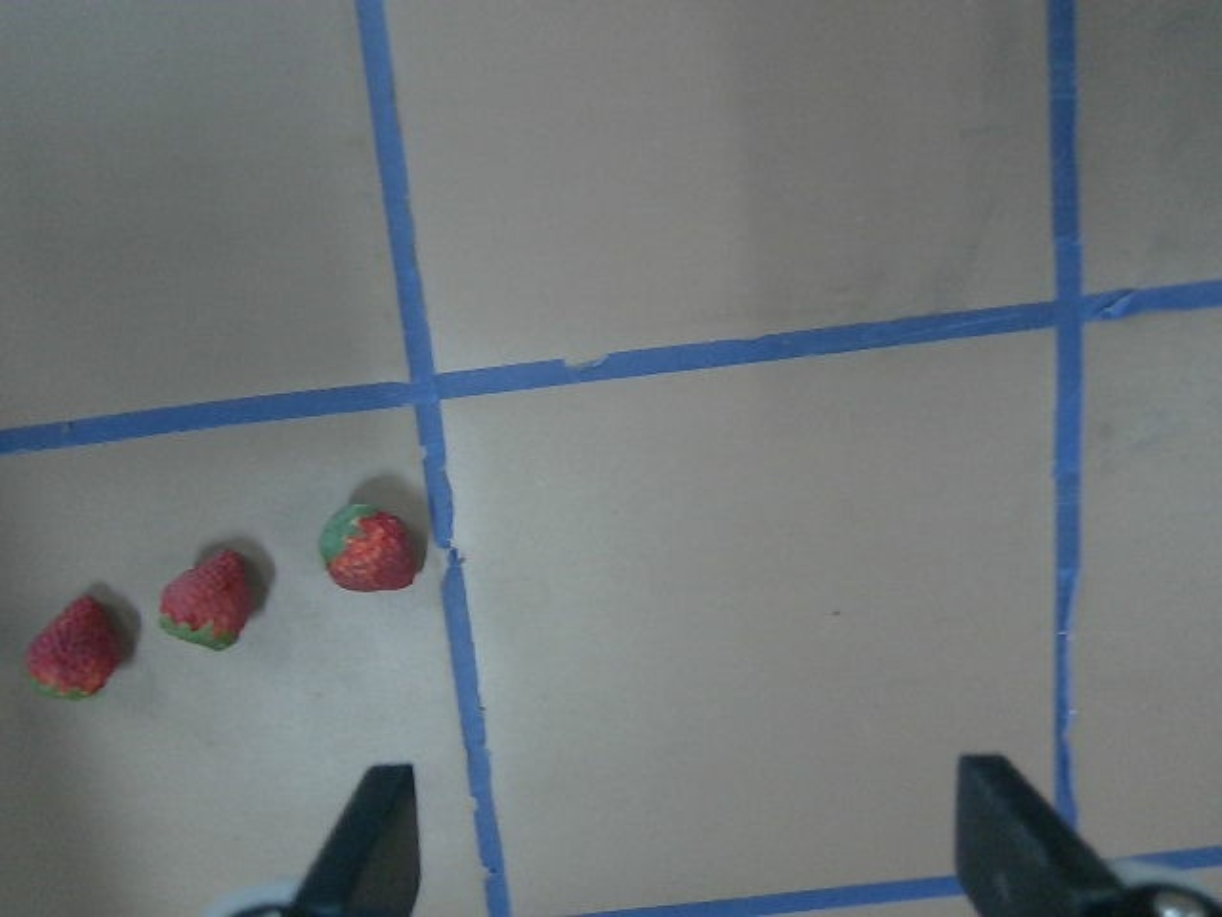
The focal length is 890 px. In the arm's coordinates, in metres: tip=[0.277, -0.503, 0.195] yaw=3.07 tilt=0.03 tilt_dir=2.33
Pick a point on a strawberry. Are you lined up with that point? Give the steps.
Strawberry: pixel (73, 654)
Spot straight below the gripper: (641, 552)
Gap right in the picture ≈ -0.212 m
Gap up in the picture ≈ -0.028 m
Picture right, in the arm's axes = (cos(yaw), sin(yaw)) = (cos(3.07), sin(3.07)) = (-0.997, 0.072)
Picture up, in the arm's axes = (-sin(yaw), cos(yaw)) = (-0.072, -0.997)
Move = gap right × picture right + gap up × picture up = -0.212 × (-0.997, 0.072) + (-0.028) × (-0.072, -0.997) = (0.213, 0.013) m
New position = tip + move = (0.277, -0.503) + (0.213, 0.013) = (0.490, -0.490) m
Distance to move = √(0.213² + 0.013²) = 0.213 m
Lined up (within 0.02 m)? 0.213 ≥ 0.02, so no
